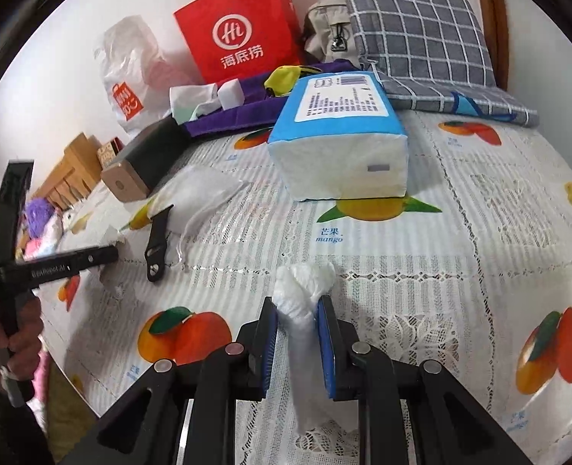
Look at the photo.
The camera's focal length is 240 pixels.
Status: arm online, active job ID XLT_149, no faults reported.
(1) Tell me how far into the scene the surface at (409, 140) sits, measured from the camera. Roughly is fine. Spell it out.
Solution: eight inches
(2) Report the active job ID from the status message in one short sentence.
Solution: The active job ID is XLT_149.
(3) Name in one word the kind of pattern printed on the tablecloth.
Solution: Fruit
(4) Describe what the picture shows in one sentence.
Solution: Black gripper jaws are at a twisted piece of white tissue on a covered table, with a blue and white box, a red bag and other items behind it and a second gripper at the left.
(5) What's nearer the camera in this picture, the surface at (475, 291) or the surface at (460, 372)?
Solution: the surface at (460, 372)
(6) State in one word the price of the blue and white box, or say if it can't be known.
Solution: Unknown
